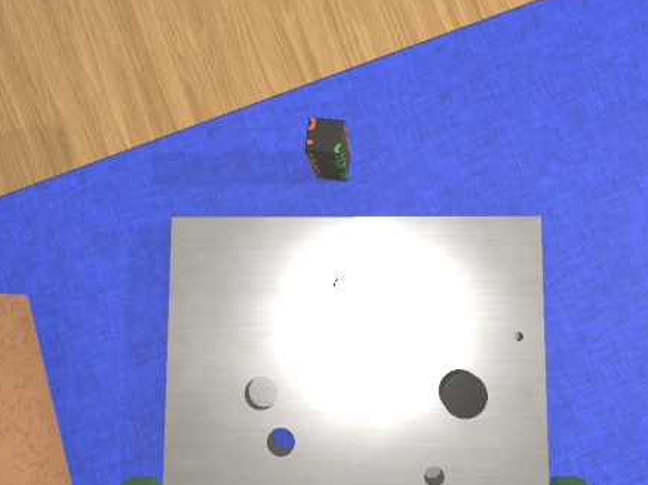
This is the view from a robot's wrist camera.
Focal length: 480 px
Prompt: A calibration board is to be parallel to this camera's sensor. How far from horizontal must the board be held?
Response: 10 degrees.

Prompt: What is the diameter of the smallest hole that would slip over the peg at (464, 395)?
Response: 2cm.

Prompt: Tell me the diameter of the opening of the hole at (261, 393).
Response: 2cm.

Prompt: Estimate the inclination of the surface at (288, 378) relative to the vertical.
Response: 90 degrees.

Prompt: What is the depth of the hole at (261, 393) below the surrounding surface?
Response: 1cm.

